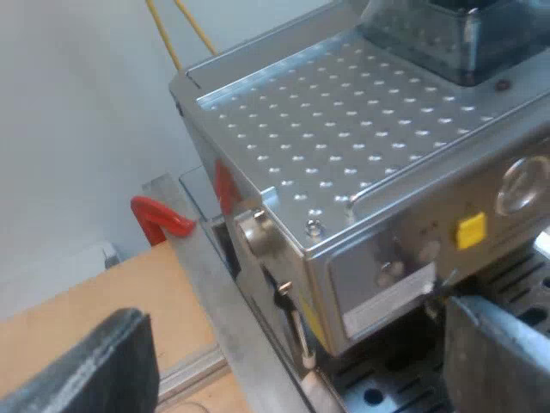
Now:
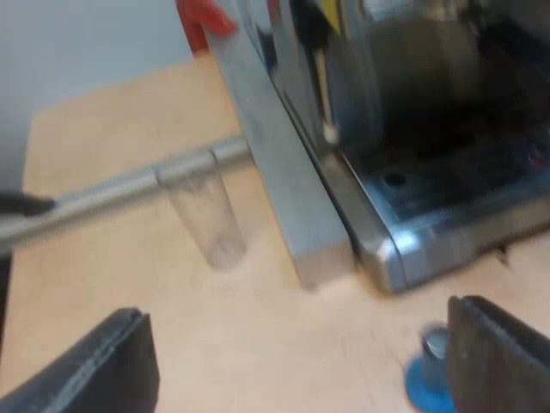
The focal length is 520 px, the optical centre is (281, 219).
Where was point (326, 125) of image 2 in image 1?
[304, 356]
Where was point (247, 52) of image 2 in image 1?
[207, 253]
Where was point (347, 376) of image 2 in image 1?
out of view
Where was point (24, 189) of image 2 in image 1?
out of view
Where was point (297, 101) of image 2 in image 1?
[268, 318]
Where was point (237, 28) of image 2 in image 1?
[194, 228]
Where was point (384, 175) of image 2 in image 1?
[363, 394]
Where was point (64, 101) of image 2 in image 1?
[23, 307]
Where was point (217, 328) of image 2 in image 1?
out of view
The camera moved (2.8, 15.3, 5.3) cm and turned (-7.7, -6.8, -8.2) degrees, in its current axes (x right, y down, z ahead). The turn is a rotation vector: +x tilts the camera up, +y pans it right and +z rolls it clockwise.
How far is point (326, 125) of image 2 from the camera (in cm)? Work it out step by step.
Same point in image 1: (304, 356)
Lens distortion: small
Corrected for the turn = (304, 356) rotated by (7.7, 6.8, 8.2) degrees = (350, 291)
Parallax in y = 291 - 125 = 166 px
Pixels from centre = 291 - 219 = 72 px
Depth = (focal length · move down - pixels from centre · move ahead) / parallax = (520 · 15.3 - 72 · 5.3) / 166 = (7956 - 381.6) / 166 = 7574.4 / 166 = 45.6 cm
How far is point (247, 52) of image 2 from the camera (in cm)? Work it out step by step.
Same point in image 1: (207, 253)
Lens distortion: small
Corrected for the turn = (207, 253) rotated by (7.7, 6.8, 8.2) degrees = (270, 177)
Parallax in y = 177 - 52 = 125 px
Pixels from centre = 177 - 219 = -42 px
Depth = (focal length · move down - pixels from centre · move ahead) / parallax = (520 · 15.3 - (-42) · 5.3) / 125 = (7956 - (-222.6)) / 125 = 8178.6 / 125 = 65.4 cm
